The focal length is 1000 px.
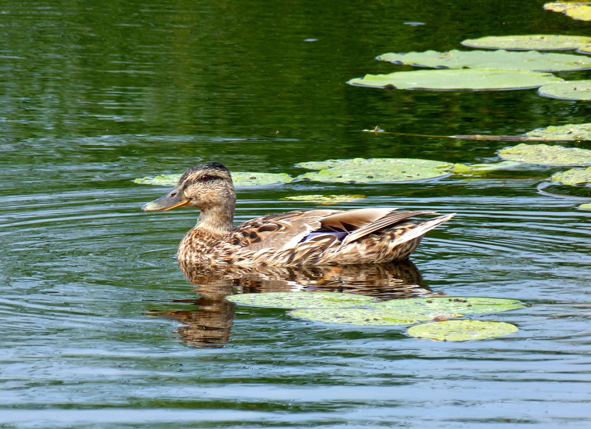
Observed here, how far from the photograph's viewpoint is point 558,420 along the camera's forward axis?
4703 mm

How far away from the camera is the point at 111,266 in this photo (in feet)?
25.5

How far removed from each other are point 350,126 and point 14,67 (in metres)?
6.05

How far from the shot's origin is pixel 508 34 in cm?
1873

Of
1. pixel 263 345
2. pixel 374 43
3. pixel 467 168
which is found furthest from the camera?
pixel 374 43

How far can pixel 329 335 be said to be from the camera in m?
5.99

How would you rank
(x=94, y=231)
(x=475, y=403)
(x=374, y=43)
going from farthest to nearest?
(x=374, y=43) > (x=94, y=231) > (x=475, y=403)

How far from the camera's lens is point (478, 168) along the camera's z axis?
10.5 m

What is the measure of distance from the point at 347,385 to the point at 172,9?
53.8 feet

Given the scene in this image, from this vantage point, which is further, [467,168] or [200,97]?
[200,97]

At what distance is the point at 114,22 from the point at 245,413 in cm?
1546

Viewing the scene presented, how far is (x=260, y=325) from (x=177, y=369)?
94 centimetres

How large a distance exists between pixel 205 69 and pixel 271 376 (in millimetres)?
11137

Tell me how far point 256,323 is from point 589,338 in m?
2.02

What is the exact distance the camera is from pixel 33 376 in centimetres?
538

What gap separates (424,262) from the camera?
808cm

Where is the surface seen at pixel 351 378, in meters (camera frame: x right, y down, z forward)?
(0.29, 0.86, 5.25)

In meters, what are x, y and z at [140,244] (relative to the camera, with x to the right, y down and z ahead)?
(-1.32, 0.26, 8.55)

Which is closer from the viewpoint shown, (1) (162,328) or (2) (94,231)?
(1) (162,328)

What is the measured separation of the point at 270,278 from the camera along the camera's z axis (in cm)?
779

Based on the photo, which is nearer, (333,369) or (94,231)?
(333,369)

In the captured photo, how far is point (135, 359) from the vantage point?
5.62 m

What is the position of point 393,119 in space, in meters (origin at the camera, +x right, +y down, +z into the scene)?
(1.29, -1.25, 13.12)
